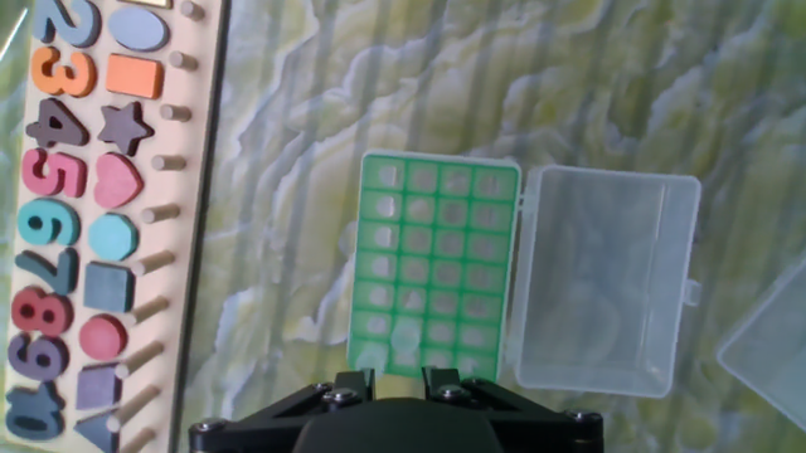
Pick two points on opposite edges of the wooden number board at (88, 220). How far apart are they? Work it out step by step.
True span ≈ 14.0 cm
Edges: (18, 215), (195, 230)
Apparent span = √((195 − 18)² + (230 − 215)²) = 178 px
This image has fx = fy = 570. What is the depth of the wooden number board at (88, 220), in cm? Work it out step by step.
Depth = focal length × true span ÷ apparent span = 570 × 14.0 ÷ 178 = 44.8 cm
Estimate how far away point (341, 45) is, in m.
0.430
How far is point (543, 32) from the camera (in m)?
0.417
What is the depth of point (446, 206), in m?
0.305
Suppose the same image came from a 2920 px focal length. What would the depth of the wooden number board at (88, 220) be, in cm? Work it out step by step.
Depth = focal length × true span ÷ apparent span = 2920 × 14.0 ÷ 178 = 229.7 cm
